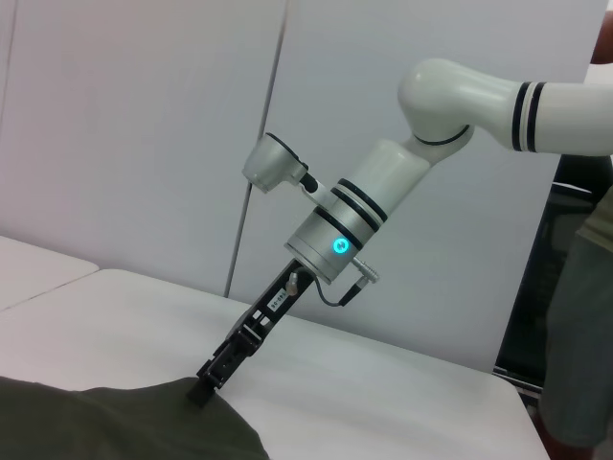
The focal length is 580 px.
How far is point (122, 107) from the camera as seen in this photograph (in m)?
0.804

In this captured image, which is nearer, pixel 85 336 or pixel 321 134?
pixel 85 336

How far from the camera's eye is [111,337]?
61.4 centimetres

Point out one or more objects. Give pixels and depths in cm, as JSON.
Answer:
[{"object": "person", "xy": [585, 315], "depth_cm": 106.3}]

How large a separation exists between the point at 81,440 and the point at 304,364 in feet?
0.957

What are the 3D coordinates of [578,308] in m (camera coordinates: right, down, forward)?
(0.508, 0.136, 1.076)

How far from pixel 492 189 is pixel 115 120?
515mm

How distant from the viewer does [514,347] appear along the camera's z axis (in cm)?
158.8

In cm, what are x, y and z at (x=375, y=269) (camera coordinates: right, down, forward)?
(10.4, 5.0, 79.4)

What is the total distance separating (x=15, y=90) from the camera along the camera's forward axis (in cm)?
82.5

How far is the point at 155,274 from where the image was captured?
2.749ft

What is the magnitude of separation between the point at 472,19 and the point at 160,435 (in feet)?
1.929

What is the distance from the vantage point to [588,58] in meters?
0.717

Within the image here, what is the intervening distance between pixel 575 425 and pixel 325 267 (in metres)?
0.855

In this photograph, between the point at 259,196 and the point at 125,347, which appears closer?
the point at 125,347

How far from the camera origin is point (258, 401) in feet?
1.816

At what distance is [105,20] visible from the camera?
785mm
